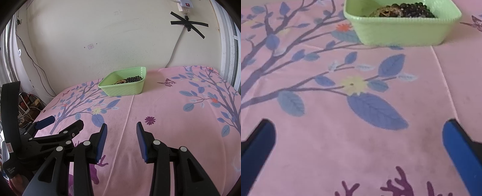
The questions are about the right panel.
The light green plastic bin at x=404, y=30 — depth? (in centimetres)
It's 25.9 cm away.
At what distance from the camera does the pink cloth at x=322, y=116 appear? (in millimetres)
Roughly 216 mm.
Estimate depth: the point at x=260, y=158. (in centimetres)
Close to 8.2 cm.
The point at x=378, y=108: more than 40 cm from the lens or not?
no
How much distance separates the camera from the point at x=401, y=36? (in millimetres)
I'd estimate 271 mm.
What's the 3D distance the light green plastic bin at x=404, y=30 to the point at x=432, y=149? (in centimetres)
Straight line: 15.9 cm.
